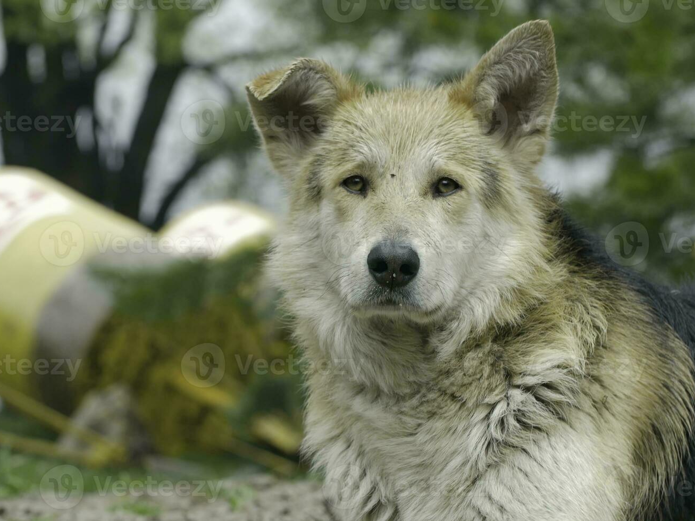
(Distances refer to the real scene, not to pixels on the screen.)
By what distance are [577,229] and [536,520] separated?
5.14 ft

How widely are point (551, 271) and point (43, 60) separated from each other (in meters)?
22.2

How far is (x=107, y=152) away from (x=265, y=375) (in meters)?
16.7

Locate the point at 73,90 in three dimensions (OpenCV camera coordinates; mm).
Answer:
(-7418, -4604, 23532)

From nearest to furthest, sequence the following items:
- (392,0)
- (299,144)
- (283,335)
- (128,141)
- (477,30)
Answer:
(299,144) < (283,335) < (477,30) < (392,0) < (128,141)

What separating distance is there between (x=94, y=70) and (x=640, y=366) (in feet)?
71.4

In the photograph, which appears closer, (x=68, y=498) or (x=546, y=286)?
(x=546, y=286)

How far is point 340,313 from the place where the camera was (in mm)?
4334

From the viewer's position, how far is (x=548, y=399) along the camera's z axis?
3.88 metres

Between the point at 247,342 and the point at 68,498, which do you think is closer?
the point at 68,498

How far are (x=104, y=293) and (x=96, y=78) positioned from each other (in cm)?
1441

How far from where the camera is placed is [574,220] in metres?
4.61

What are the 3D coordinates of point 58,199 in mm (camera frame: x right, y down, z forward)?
(-4193, -891, 12583)

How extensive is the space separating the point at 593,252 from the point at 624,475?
3.79 feet

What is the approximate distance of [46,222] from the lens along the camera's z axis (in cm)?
1194

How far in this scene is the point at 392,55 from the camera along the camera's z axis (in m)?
18.3

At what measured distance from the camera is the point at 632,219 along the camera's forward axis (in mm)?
10416

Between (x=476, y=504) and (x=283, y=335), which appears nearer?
(x=476, y=504)

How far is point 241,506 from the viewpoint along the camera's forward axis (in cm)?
606

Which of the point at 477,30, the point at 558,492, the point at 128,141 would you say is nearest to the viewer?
the point at 558,492

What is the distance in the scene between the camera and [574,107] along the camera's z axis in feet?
37.0

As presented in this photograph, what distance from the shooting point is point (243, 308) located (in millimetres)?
9797

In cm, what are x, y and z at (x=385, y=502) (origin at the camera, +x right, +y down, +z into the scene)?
(18, 112, 409)
